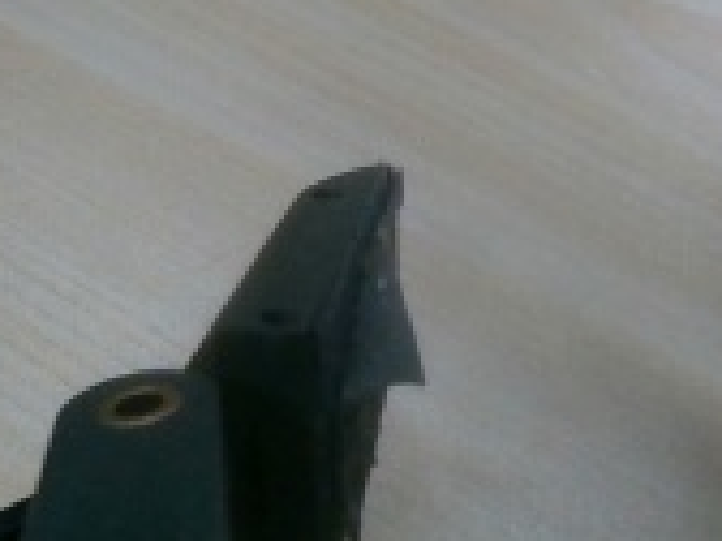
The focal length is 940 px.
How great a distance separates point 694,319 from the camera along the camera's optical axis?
0.424 ft

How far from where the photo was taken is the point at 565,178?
0.145 metres

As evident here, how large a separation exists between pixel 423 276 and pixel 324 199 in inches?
1.81

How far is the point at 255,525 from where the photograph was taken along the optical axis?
0.074 metres

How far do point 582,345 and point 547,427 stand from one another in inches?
0.52

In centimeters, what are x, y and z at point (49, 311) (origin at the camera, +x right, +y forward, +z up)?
(-4.2, 13.9, -0.5)

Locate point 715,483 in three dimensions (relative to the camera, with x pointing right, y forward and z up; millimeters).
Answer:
(45, 117, -27)

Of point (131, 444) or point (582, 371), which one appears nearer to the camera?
point (131, 444)

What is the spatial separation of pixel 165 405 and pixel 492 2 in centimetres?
12.1

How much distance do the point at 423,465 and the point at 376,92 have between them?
66mm

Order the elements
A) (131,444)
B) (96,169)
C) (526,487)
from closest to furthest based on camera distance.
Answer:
(131,444) → (526,487) → (96,169)

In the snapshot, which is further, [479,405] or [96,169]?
[96,169]

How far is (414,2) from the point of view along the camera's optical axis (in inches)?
6.66

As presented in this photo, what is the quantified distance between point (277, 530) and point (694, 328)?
0.252ft

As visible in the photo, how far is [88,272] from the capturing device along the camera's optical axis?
0.466ft

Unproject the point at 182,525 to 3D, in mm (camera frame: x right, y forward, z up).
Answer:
(-10, 57, -14)

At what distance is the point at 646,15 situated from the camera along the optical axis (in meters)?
0.164

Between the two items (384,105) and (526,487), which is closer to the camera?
(526,487)

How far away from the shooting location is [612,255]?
5.37 inches

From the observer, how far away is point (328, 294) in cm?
7.4

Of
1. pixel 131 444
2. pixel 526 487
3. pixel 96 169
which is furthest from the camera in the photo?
pixel 96 169

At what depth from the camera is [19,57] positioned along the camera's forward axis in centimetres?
16.7
